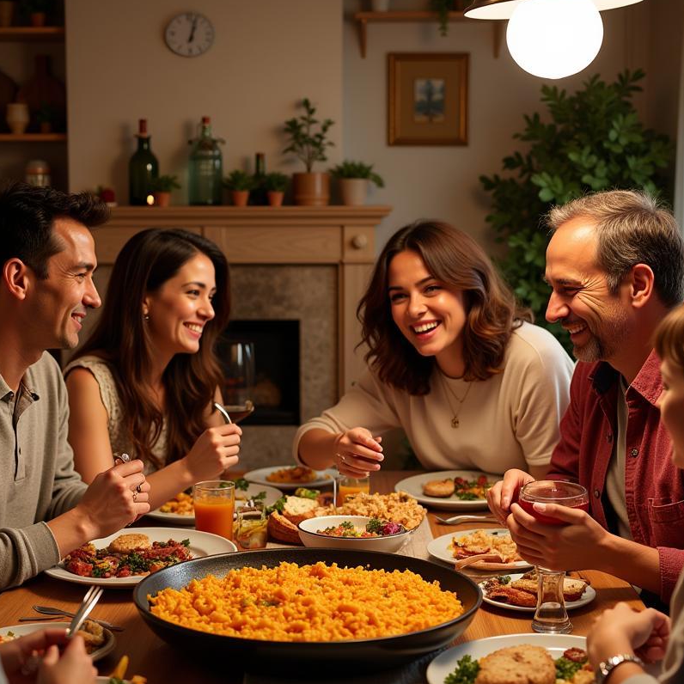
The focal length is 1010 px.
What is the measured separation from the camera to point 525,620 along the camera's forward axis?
1.67 metres

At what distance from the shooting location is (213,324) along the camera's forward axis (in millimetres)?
3175

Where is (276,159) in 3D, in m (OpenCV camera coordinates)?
(-0.36, -0.99, 5.50)

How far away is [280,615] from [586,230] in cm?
120

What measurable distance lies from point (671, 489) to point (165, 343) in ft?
5.06

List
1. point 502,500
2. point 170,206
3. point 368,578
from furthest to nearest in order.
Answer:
point 170,206 → point 502,500 → point 368,578

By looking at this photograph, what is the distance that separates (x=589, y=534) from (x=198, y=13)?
445 cm

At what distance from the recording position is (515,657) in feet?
4.44

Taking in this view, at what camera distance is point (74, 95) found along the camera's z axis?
5.46m

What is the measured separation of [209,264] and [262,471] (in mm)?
655

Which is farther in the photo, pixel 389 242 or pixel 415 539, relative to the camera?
pixel 389 242

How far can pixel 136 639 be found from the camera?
155cm

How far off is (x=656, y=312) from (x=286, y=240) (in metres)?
3.36

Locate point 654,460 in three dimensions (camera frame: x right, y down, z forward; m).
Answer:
(0.63, 0.24, 2.05)

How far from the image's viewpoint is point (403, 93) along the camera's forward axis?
18.7 ft

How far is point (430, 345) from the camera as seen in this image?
114 inches

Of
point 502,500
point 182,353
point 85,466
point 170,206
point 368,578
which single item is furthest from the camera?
point 170,206

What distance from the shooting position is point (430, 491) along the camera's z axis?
249 cm

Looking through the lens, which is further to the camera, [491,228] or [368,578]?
[491,228]

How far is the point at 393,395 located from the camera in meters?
3.10

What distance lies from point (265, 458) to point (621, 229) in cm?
356

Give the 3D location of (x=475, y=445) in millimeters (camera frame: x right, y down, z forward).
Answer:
(381, 296, 2883)

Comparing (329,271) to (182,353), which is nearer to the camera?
(182,353)
